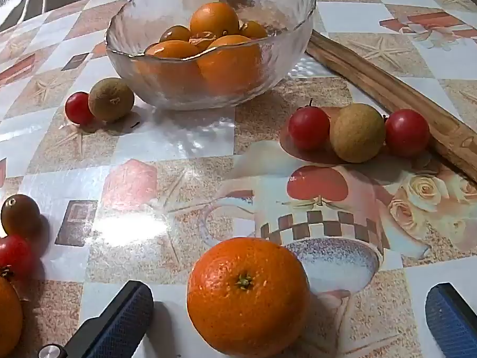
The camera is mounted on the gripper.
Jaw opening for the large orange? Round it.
roughly 4 cm
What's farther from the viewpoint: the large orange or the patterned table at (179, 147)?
The patterned table.
